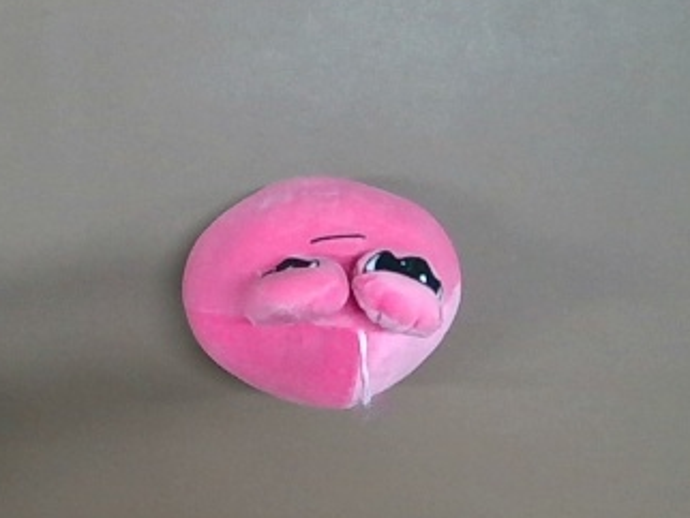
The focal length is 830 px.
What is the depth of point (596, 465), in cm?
65.7
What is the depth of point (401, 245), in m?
0.517
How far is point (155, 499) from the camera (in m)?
0.684
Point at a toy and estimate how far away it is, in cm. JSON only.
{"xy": [322, 290], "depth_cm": 45.0}
